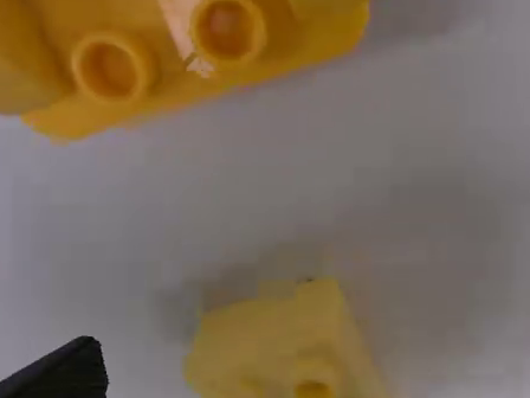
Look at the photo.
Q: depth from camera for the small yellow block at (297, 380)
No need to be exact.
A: That's 9 centimeters.
